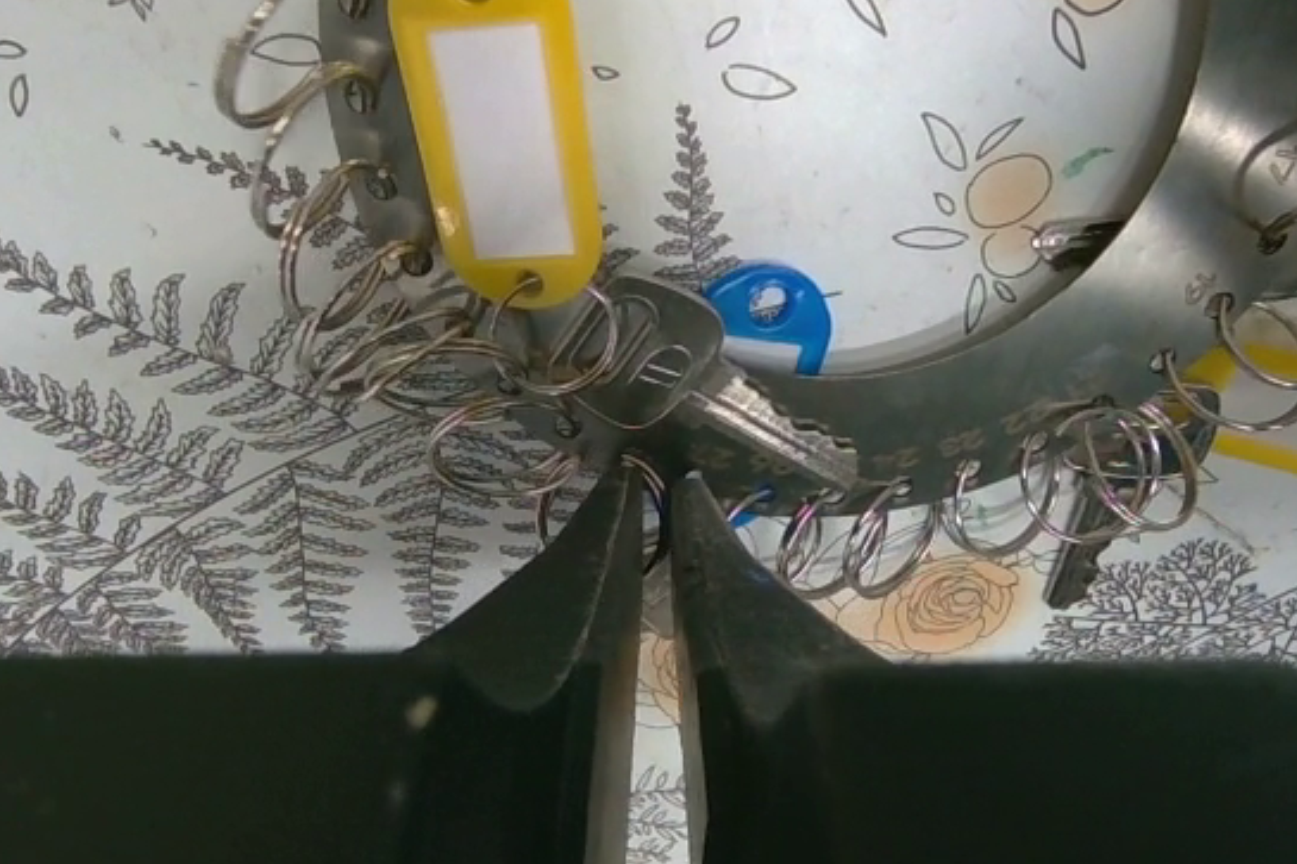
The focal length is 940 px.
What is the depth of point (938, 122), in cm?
12.9
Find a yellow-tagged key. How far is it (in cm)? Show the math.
Location: (479, 10)
Endpoints: (416, 131), (582, 98)
Apparent size = sqrt((582 - 416)^2 + (131 - 98)^2) = 169 px
Real size: about 2.0 cm
Distance = focal length * real size / apparent size = 940 * 2.0 / 169 = 11.1 cm
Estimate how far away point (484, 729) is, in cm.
4.2
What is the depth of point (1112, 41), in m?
0.13
